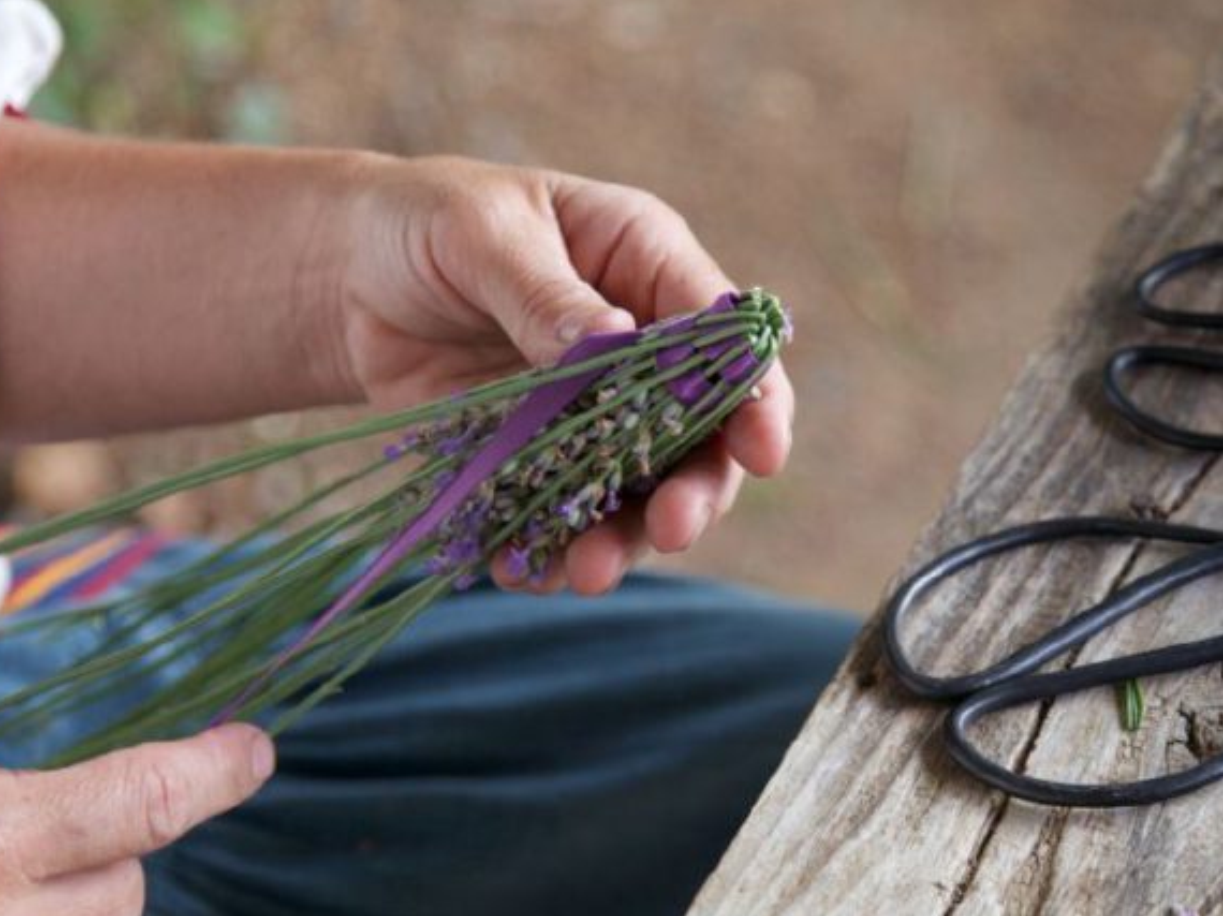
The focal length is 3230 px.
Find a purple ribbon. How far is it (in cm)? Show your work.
Pixel: (449, 496)
Endpoints: (209, 726), (634, 331)
Span in the image = sqrt((634 - 209)^2 + (726 - 331)^2) = 580 px
True span: about 12.5 cm
Depth = focal length * true span / span in the image = 3230 * 12.5 / 580 = 69.6 cm
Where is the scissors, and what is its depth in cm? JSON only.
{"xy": [1215, 554], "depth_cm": 71.9}
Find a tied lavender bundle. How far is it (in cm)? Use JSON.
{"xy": [372, 537], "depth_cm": 70.7}
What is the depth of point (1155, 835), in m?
0.674
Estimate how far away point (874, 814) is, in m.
0.674
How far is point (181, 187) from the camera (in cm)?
82.6
